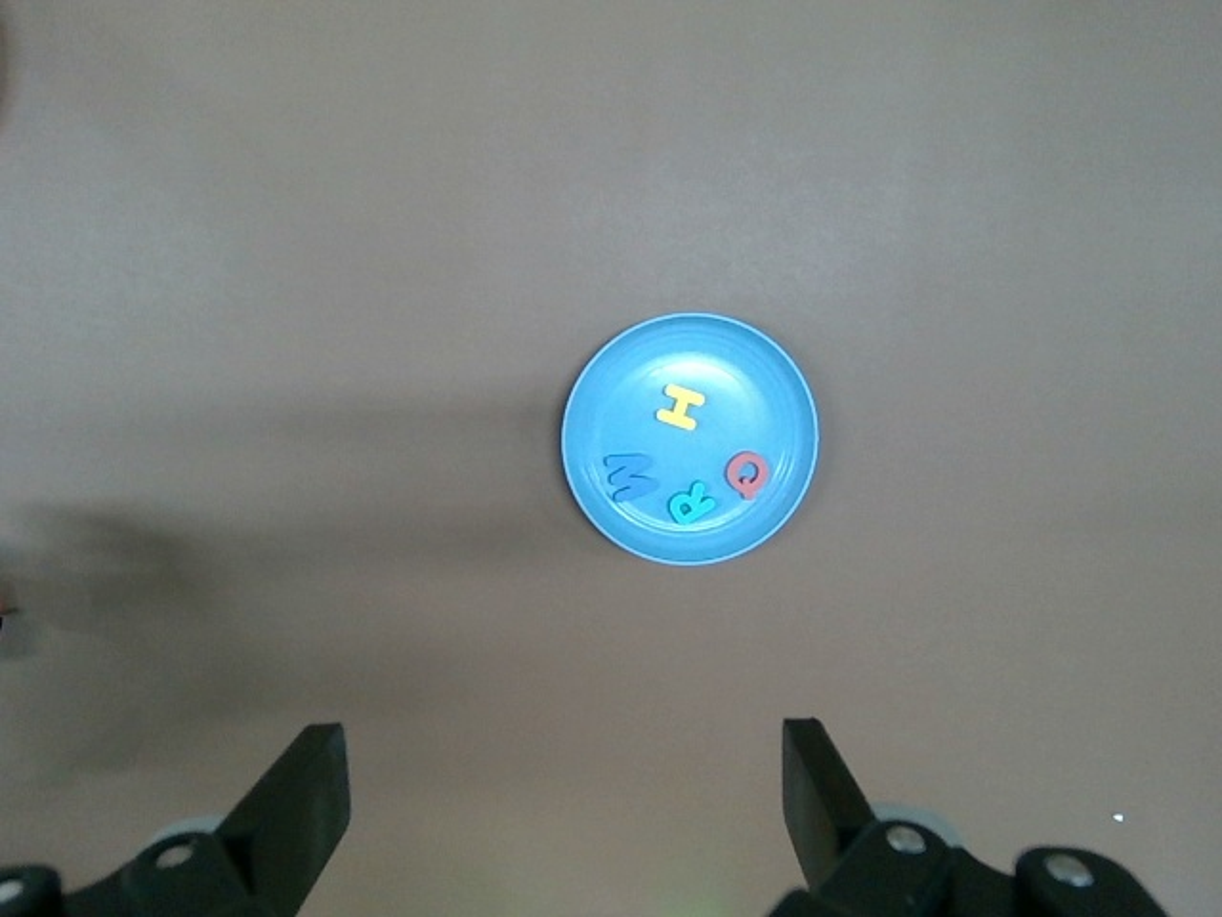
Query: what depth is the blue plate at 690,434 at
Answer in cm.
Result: Looks like 59 cm.
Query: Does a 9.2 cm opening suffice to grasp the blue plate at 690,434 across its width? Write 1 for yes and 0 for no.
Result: 0
